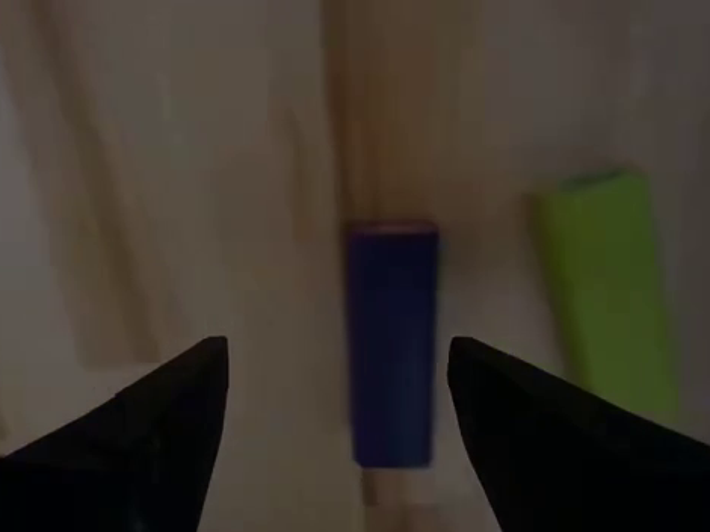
[request] Sweeping a sheet leftward across the whole view, which ends up covered last: the yellow-green block @ [606, 295] or the dark purple block @ [390, 340]?
[reply] the dark purple block
[request] A tight bounding box around the yellow-green block @ [606, 295] must grow to also include the dark purple block @ [390, 340]. Which side edge has to be pushed outward, the right or left one?
[reply] left
